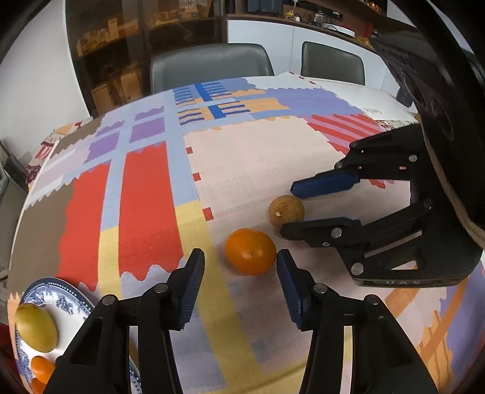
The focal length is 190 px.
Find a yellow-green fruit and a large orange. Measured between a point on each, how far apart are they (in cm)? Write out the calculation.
Yellow-green fruit: pixel (287, 208), depth ~ 13.9 cm
Large orange: pixel (250, 249), depth ~ 11.7 cm
Offset across the image ~ 3.9 cm
Depth offset = 13.9 - 11.7 = 2.2 cm
Total distance = sqrt(offset across the image**2 + depth offset**2) = sqrt(3.9**2 + 2.2**2) = 4.5 cm
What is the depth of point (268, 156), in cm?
21.4
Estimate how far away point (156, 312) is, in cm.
6.2
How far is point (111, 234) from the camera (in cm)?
15.0
